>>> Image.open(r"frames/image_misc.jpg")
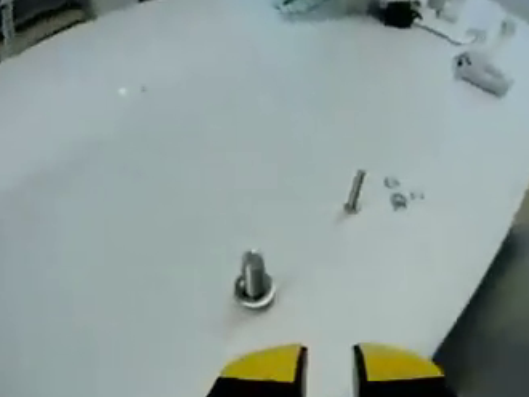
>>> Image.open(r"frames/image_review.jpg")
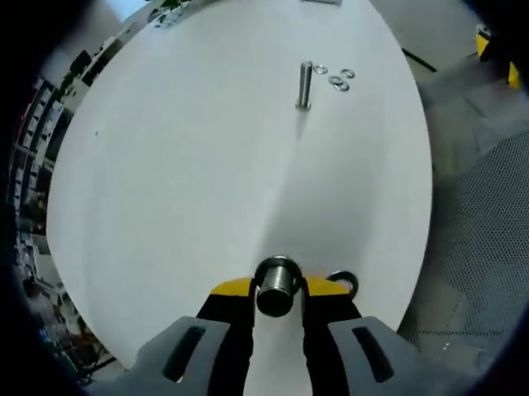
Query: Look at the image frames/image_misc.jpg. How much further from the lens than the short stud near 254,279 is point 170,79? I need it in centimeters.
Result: The extra depth of point 170,79 over the short stud near 254,279 is 31.6 centimetres.
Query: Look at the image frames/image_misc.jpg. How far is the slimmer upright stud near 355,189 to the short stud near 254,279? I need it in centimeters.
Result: A string stretched from the slimmer upright stud near 355,189 to the short stud near 254,279 would measure 15.5 centimetres.
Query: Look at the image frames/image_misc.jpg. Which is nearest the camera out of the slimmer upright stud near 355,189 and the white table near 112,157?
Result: In the comparison between the slimmer upright stud near 355,189 and the white table near 112,157, the closer to the camera is the slimmer upright stud.
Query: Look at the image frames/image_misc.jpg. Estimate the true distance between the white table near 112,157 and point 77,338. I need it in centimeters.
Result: The 3D distance between the white table near 112,157 and point 77,338 comes to 25.8 centimetres.
